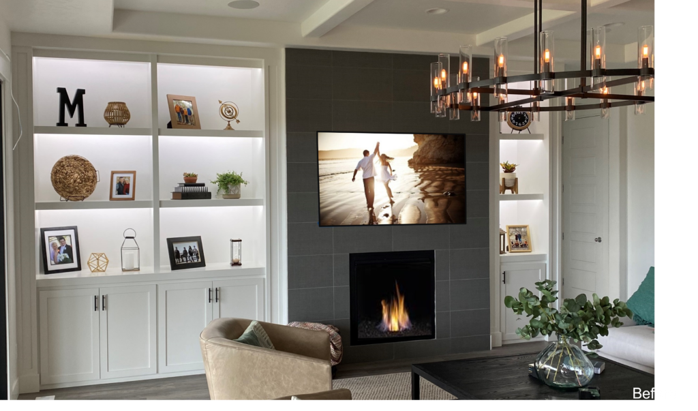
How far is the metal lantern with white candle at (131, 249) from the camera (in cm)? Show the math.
Endpoints: (128, 227), (131, 271)
Physical span: about 33.3 cm
Span in pixels = sqrt((131 - 128)^2 + (271 - 227)^2) = 44 px
Focal length: about 570 px
Depth = focal length * physical span / span in pixels = 570 * 33.3 / 44 = 431.4 cm
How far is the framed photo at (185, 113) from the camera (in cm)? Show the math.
Endpoints: (183, 95), (183, 129)
Physical span: about 26.4 cm
Span in pixels = 129 - 95 = 34 px
Depth = focal length * physical span / span in pixels = 570 * 26.4 / 34 = 442.6 cm
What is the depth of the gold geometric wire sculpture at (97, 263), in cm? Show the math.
Endpoints: (86, 262), (108, 262)
Physical span: about 16.6 cm
Span in pixels = 108 - 86 = 22 px
Depth = focal length * physical span / span in pixels = 570 * 16.6 / 22 = 430.1 cm
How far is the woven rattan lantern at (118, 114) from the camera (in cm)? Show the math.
Endpoints: (103, 115), (130, 115)
Physical span: about 20.7 cm
Span in pixels = 130 - 103 = 27 px
Depth = focal length * physical span / span in pixels = 570 * 20.7 / 27 = 437.0 cm
